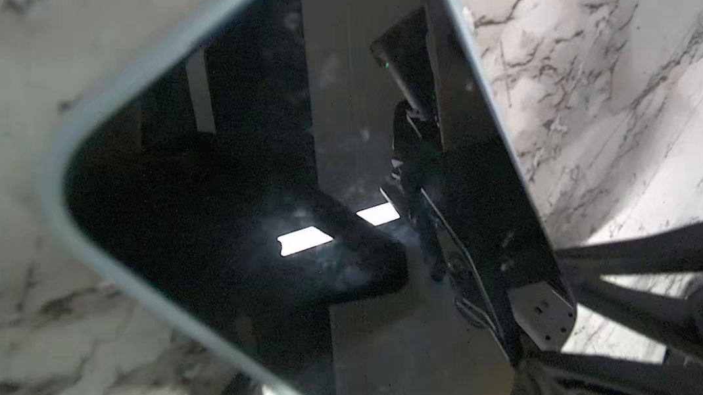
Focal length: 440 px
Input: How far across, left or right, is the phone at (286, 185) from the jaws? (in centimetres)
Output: About 1.7cm to the left, I think.
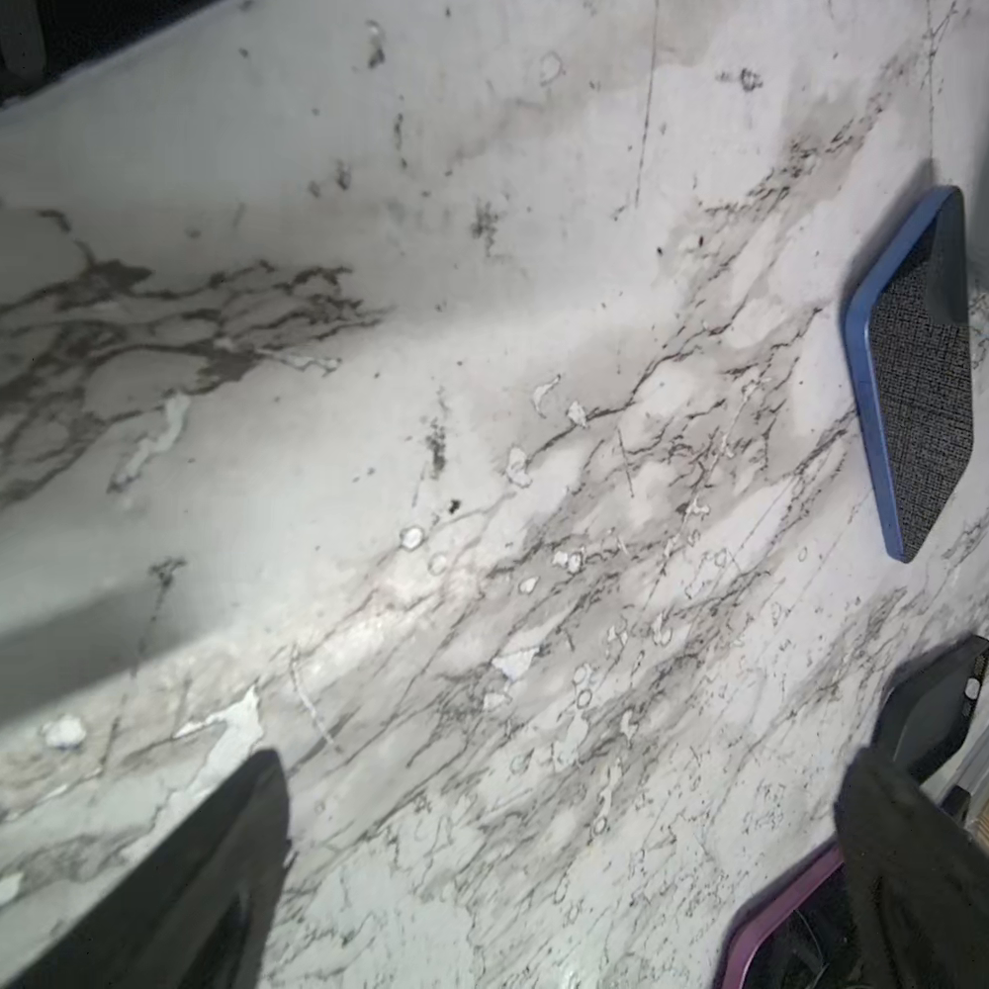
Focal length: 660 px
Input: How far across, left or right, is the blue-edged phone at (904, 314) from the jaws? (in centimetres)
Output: About 12.3cm to the right, I think.
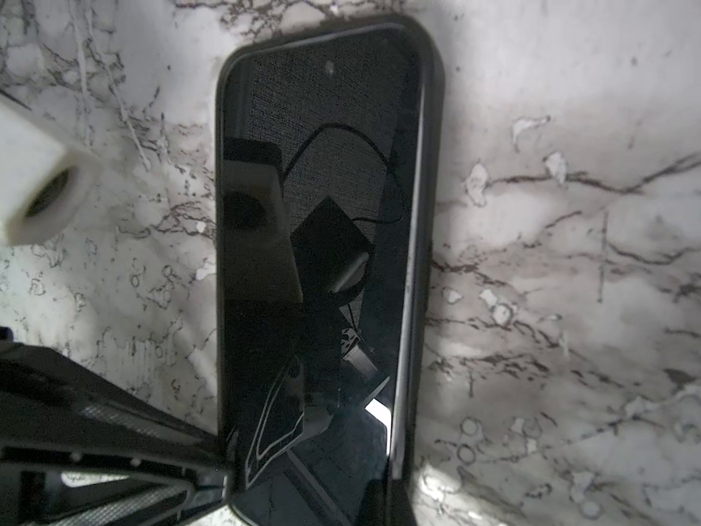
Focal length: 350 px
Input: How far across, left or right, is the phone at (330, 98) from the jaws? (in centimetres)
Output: About 1.5cm to the left, I think.
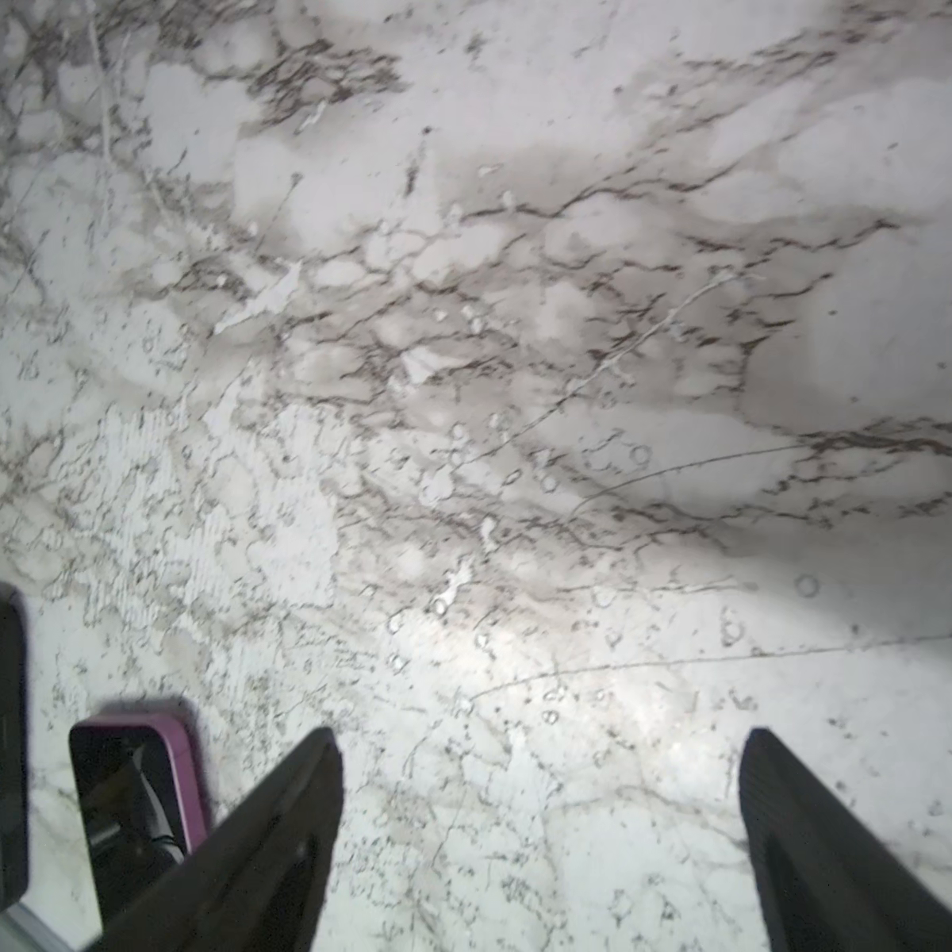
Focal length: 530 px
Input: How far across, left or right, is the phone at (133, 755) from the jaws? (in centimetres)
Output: About 16.8cm to the left, I think.
